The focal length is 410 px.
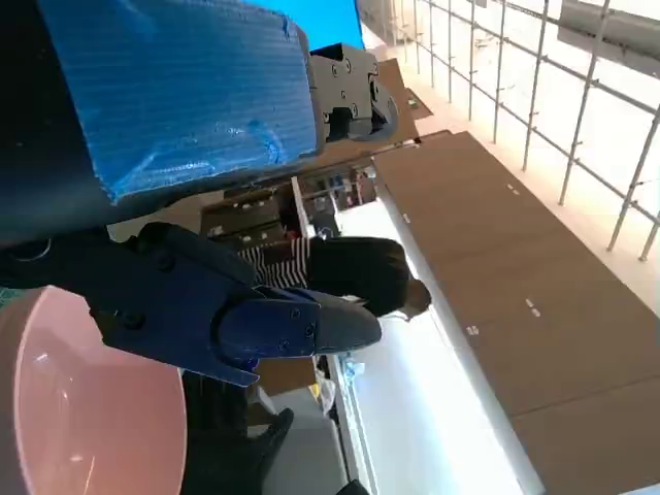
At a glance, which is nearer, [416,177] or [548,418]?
[548,418]

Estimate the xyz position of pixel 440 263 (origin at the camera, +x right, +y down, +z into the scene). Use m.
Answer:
(0.714, 0.085, 2.574)

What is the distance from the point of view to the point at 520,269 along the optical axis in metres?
2.415

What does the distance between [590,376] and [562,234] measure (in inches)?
37.98

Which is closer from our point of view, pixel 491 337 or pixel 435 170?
pixel 491 337

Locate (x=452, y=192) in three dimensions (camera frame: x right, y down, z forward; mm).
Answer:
(916, -429, 2996)

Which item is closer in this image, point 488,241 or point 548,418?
point 548,418

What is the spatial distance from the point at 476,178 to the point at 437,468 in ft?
6.618

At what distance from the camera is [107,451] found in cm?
33.5

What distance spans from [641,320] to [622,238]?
915 millimetres

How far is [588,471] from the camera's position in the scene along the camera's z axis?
1667mm

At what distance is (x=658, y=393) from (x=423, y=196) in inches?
70.17

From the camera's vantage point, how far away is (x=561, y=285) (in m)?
2.288

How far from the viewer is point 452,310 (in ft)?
7.625

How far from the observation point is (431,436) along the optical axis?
2.093 metres

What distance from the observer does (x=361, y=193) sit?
3461 mm

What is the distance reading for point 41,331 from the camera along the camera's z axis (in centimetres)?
30.2

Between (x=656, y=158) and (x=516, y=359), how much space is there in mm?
1721

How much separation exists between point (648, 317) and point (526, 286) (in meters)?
0.584

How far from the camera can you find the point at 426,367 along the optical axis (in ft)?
7.713

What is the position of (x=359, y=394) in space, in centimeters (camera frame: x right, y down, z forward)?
(17.7, 83.2, 232.8)
